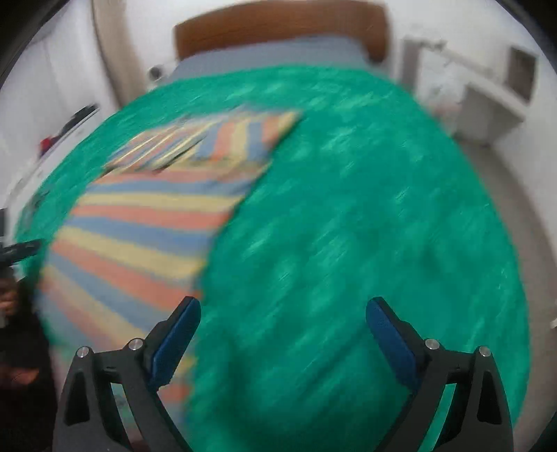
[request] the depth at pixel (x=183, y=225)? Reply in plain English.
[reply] Its depth is about 20.2 cm.
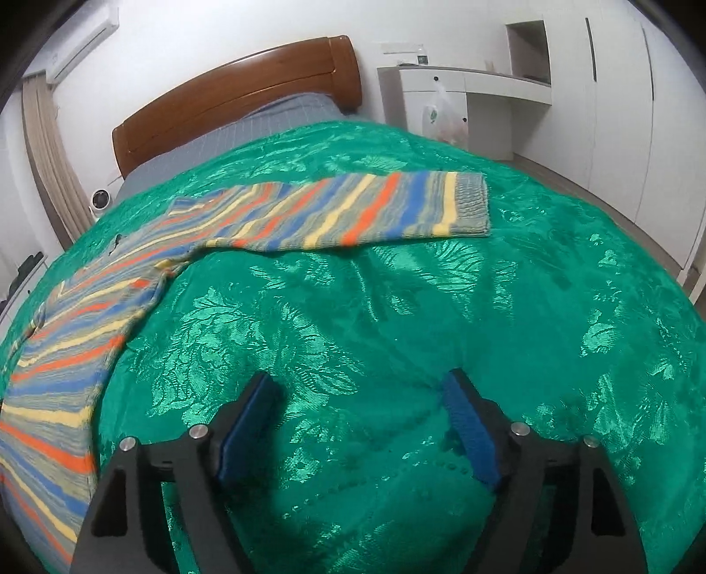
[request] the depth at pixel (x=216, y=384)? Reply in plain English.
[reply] Its depth is about 11.1 cm.
